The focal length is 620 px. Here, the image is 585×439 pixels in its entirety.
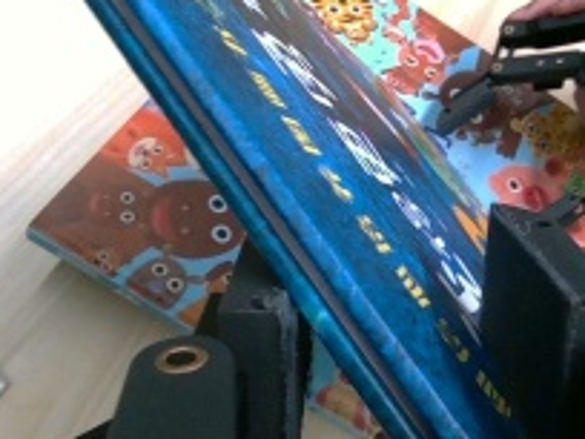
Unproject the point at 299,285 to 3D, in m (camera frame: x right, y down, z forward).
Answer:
(0.001, 0.008, 0.078)

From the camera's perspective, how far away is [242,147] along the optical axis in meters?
0.081

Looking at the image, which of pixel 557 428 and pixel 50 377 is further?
pixel 50 377

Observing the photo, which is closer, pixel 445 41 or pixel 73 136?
pixel 73 136

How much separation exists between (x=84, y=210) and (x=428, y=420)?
24.1 centimetres

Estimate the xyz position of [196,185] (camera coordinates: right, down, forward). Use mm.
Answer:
(-46, -17, 307)

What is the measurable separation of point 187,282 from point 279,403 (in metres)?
0.213

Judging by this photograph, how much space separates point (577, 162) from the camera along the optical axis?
385 millimetres

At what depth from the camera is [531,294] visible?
8.2 centimetres

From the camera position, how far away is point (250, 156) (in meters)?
0.081

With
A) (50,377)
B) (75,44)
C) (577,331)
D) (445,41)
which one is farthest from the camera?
(445,41)

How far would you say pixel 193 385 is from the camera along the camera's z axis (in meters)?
0.065

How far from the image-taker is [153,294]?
27.8 cm

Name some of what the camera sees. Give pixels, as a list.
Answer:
- book (354, 159)

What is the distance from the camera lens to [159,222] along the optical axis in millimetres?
294

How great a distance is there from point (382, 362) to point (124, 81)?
31.9cm

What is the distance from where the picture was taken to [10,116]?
1.093ft

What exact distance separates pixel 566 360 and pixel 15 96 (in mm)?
330
